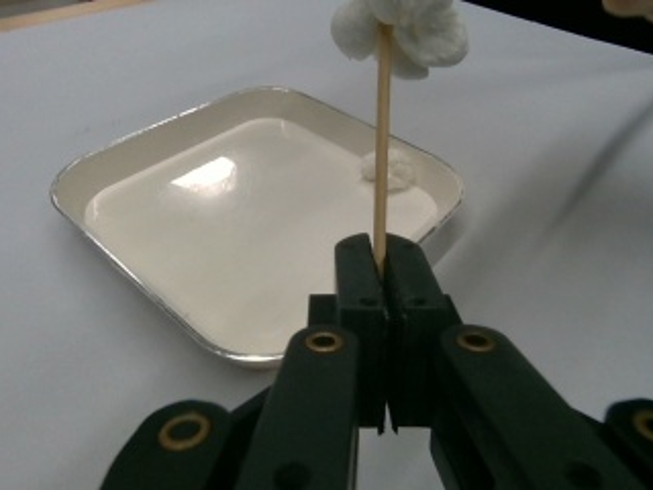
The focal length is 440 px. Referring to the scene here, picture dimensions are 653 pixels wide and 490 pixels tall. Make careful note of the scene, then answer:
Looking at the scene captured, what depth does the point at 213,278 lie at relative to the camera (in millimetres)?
183

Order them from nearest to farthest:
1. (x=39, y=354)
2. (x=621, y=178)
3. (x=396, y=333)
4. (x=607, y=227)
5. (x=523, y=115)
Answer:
(x=396, y=333) < (x=39, y=354) < (x=607, y=227) < (x=621, y=178) < (x=523, y=115)

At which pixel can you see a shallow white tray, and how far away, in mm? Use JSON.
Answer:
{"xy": [149, 154], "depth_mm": 231}

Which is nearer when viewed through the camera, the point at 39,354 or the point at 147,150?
the point at 39,354

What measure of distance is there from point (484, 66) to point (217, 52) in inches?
8.63

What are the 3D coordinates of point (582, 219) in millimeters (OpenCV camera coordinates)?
(134, -13, 229)

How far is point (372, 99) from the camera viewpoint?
0.31 metres

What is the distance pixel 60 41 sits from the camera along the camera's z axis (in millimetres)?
345

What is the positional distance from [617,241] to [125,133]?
0.898ft

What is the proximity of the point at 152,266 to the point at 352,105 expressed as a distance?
18.1 centimetres

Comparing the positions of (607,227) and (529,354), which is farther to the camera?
(607,227)

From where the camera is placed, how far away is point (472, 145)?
0.28 metres

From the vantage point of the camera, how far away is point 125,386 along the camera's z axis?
0.15m

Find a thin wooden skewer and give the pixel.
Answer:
(382, 154)

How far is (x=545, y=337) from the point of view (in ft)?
0.57

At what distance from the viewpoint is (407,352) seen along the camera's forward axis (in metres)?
0.08

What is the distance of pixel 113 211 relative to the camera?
0.683 ft

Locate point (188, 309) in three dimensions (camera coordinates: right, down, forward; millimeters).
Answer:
(-54, 25, 172)

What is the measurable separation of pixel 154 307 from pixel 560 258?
0.18m
